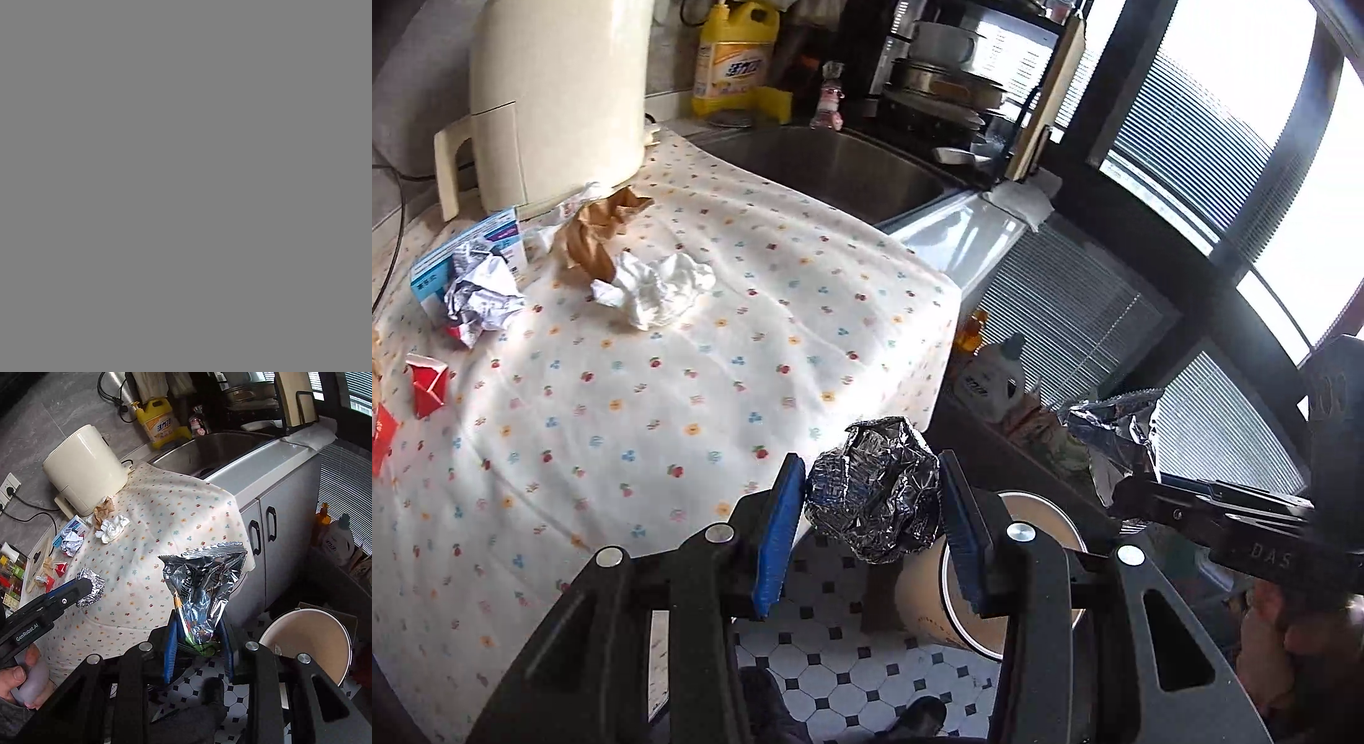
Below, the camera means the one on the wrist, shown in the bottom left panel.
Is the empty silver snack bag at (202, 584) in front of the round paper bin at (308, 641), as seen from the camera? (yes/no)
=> Yes.
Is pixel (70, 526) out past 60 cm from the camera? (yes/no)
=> No.
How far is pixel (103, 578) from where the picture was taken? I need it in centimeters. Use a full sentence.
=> From the viewpoint of this photo, pixel (103, 578) is 28.8 cm away.
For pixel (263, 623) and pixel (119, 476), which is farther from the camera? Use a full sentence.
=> Comparing pixel (119, 476) and pixel (263, 623), the more distant object is pixel (263, 623).
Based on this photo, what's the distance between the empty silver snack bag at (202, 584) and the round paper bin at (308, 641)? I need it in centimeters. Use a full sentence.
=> The distance of the empty silver snack bag at (202, 584) from the round paper bin at (308, 641) is about 53.6 cm.
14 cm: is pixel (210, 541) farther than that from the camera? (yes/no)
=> Yes.
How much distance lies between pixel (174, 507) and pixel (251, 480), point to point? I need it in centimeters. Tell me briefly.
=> distance from pixel (174, 507) to pixel (251, 480) is roughly 15.2 cm
